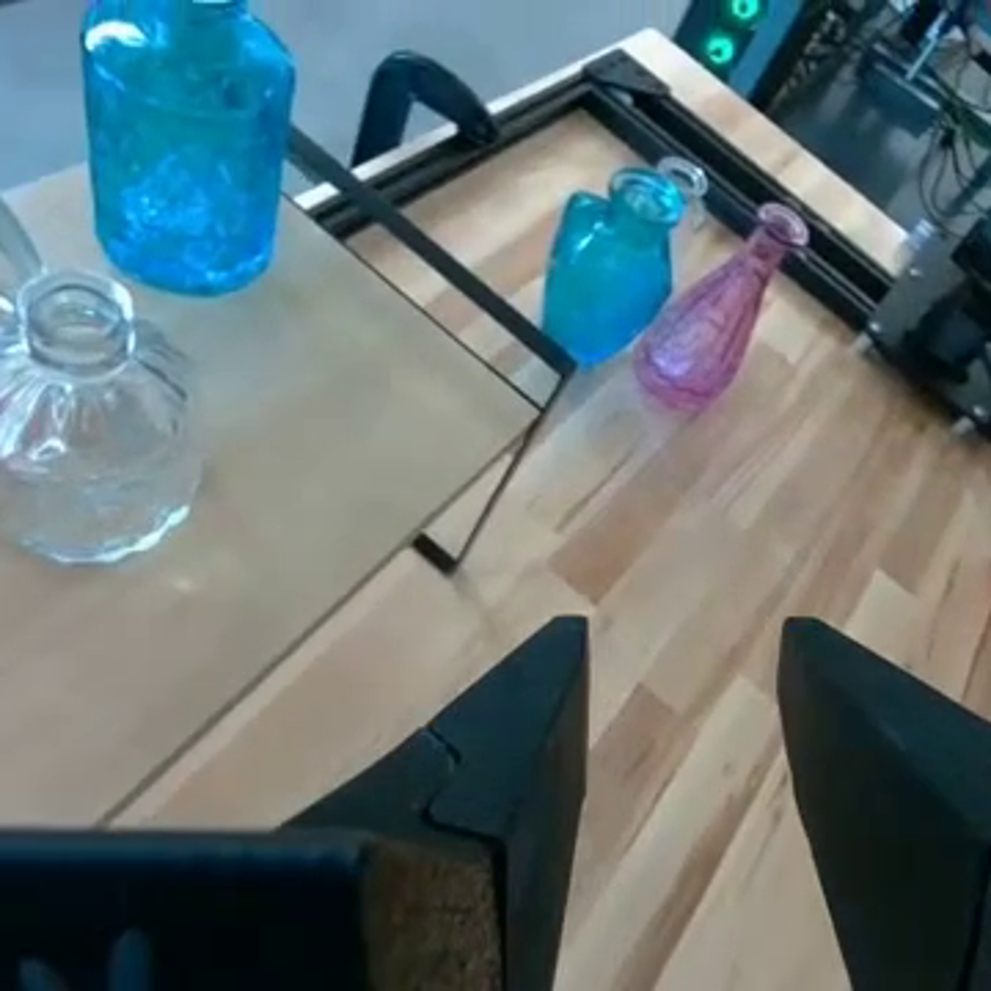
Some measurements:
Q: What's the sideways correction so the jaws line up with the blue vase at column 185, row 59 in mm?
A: Looks like 145 millimeters left.
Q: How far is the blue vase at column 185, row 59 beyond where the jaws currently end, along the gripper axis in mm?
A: Still 208 millimeters.
